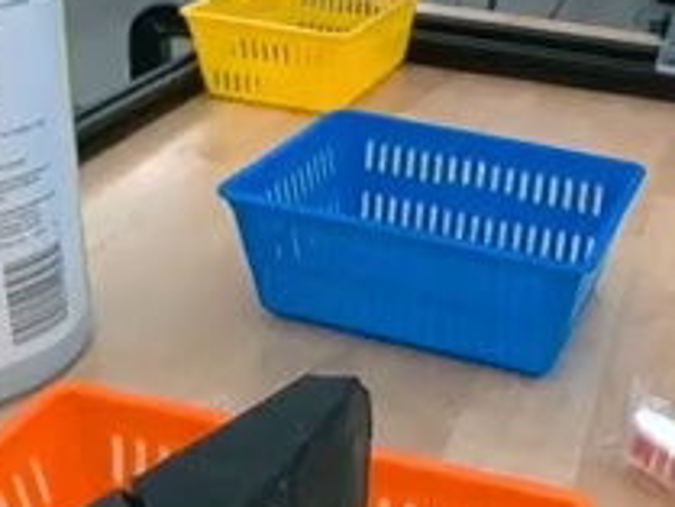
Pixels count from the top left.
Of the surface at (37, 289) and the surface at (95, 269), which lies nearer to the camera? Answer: The surface at (37, 289).
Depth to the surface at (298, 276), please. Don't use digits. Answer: Forty-three centimetres.
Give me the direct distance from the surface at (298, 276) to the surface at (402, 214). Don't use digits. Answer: Ten centimetres.
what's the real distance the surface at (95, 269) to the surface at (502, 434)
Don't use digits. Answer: Twenty-one centimetres.
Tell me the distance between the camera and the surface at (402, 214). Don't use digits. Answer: Fifty-one centimetres.
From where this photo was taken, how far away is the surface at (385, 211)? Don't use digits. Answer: Fifty-one centimetres.
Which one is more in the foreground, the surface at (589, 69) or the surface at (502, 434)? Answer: The surface at (502, 434).
